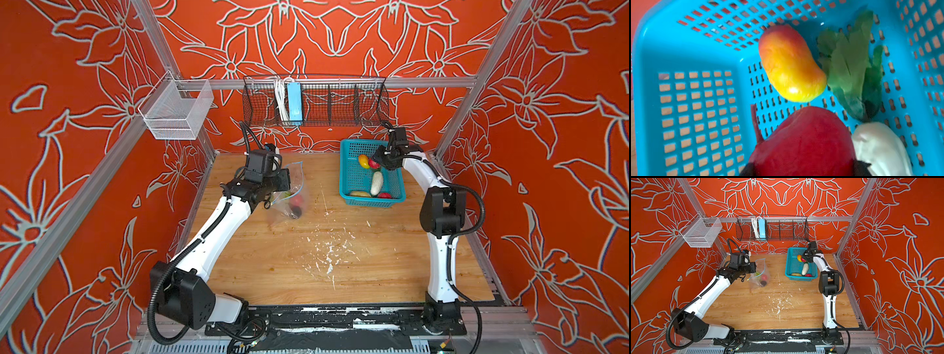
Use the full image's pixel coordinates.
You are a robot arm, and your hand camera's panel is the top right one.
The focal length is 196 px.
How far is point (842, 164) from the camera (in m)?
0.087
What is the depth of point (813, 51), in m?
0.215
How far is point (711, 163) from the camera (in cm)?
20.7
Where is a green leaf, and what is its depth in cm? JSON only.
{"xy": [852, 64], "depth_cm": 17.4}
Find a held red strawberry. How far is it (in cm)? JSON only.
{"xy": [801, 133], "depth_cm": 9.2}
